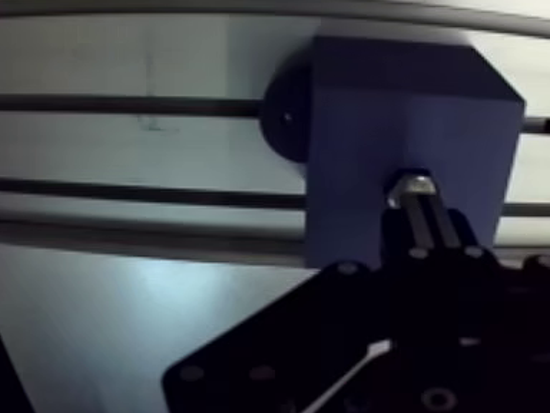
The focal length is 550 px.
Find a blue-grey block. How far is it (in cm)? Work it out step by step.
Location: (416, 109)
Edges: (309, 151), (512, 161)
Span in the image = sqrt((512 - 309)^2 + (161 - 151)^2) = 203 px
Physical span: about 7.4 cm
Depth = focal length * physical span / span in the image = 550 * 7.4 / 203 = 20.0 cm
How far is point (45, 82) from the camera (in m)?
0.246
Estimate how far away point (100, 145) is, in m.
0.263
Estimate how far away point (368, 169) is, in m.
0.193
